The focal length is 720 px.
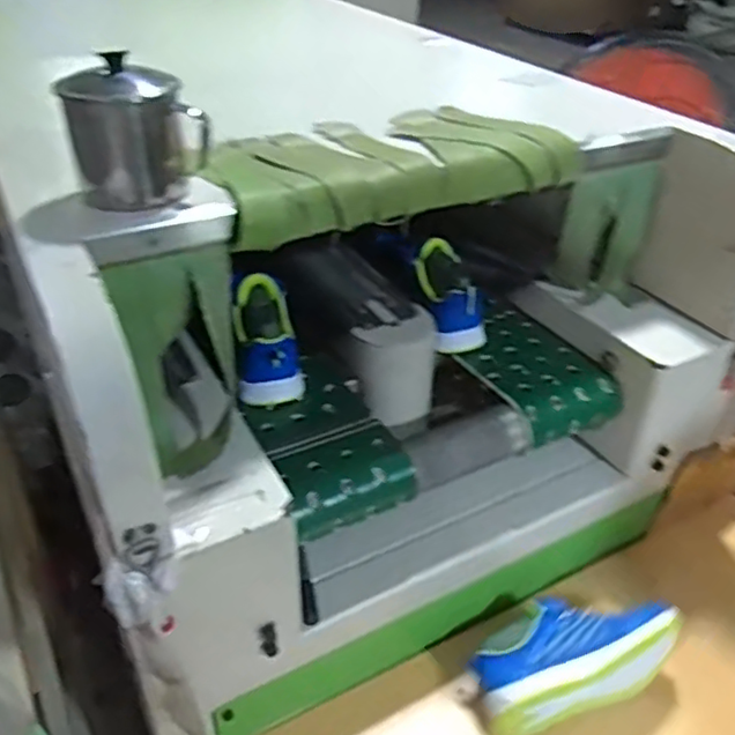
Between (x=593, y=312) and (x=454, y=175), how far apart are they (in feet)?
0.949

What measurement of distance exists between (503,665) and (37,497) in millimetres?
1273

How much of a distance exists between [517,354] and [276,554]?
0.379 metres

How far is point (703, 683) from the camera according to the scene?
2.566 ft

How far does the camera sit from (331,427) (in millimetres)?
745

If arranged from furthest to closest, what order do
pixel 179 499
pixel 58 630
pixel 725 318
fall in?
pixel 58 630 → pixel 725 318 → pixel 179 499

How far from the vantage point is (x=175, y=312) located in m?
0.599

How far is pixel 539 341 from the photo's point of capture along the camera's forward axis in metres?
0.878

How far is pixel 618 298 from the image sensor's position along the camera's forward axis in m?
0.870

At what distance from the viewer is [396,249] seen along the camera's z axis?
905 mm

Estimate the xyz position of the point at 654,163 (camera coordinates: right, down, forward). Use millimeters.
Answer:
(323, -229, 795)

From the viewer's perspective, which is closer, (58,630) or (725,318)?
(725,318)

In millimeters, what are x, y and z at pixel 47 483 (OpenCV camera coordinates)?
(-718, 260, 1632)

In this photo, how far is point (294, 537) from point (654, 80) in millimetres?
960

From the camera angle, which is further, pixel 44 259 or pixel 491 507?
pixel 491 507

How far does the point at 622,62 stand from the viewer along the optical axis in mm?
1143

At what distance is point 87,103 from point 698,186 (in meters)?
0.617

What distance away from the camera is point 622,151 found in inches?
29.82

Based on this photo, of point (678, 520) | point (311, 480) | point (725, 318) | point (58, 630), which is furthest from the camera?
point (58, 630)

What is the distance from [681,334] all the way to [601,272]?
0.394 ft

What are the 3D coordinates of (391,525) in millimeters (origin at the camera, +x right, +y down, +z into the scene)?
(26, 174, 795)

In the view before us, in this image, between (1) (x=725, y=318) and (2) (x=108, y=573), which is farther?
(1) (x=725, y=318)

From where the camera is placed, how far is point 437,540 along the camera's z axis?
0.796 m
